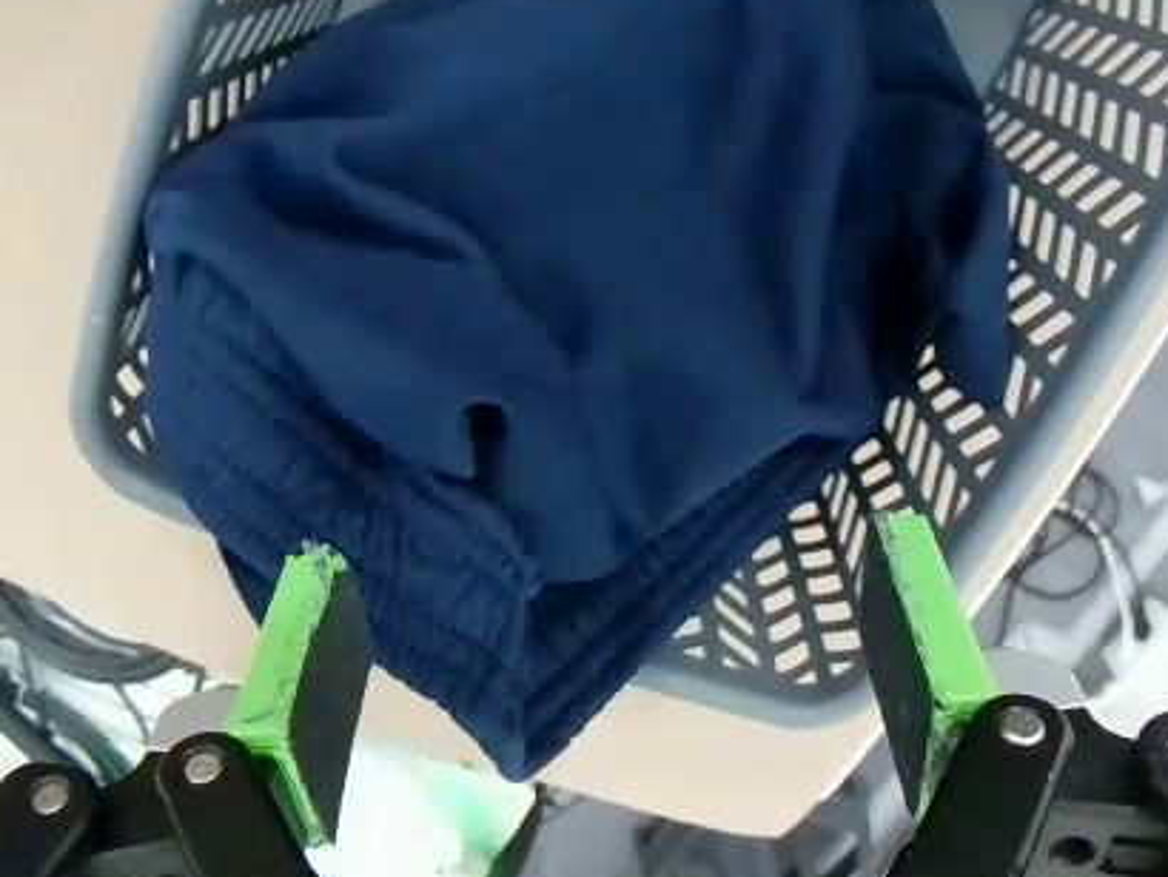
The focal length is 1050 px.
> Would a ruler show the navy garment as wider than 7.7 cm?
Yes
